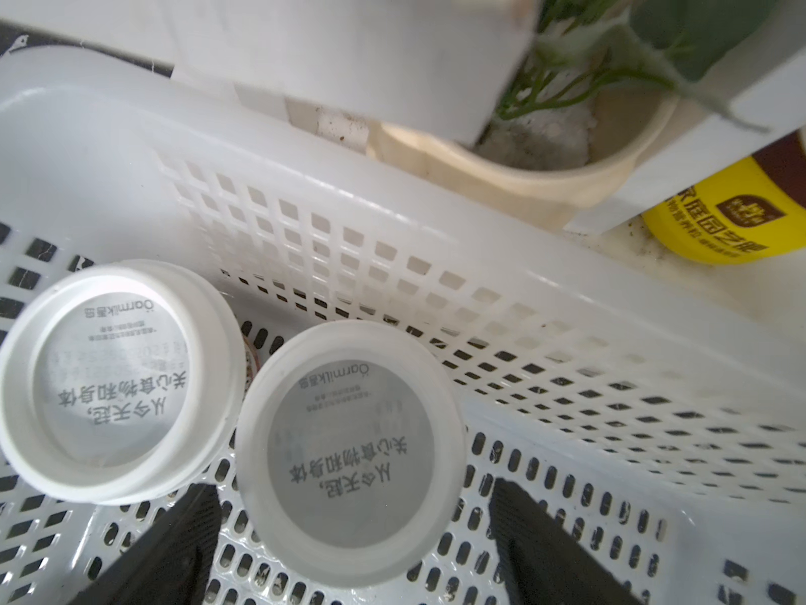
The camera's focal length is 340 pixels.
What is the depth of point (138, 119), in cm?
9.5
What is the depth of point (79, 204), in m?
0.117
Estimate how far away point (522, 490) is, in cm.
9.0
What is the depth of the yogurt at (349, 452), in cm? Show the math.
Real size ≈ 6.6 cm
Edges: (237, 428), (462, 478)
Size in the image = √((462 − 237)² + (478 − 428)²) = 230 px
Depth = focal length × real size ÷ size in the image = 340 × 6.6 ÷ 230 = 9.8 cm
